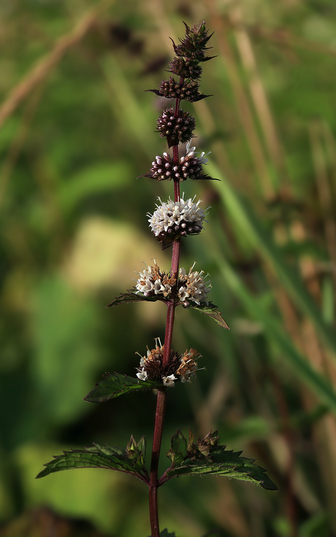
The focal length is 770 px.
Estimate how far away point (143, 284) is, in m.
0.230
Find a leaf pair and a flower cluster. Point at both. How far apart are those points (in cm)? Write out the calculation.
Leaf pair: pixel (178, 458), depth: about 23.4 cm
Flower cluster: pixel (172, 288), depth: about 22.8 cm
Gap across the image: about 5.2 cm
Depth gap = 23.4 - 22.8 = 0.6 cm
Straight-line distance = sqrt(gap across the image^2 + depth gap^2) = sqrt(5.2^2 + 0.6^2) = 5.2 cm
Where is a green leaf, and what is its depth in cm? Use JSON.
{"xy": [212, 461], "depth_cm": 23.3}
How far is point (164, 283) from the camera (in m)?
0.229
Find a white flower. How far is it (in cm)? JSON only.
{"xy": [177, 217], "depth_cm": 22.3}
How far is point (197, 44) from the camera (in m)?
0.217
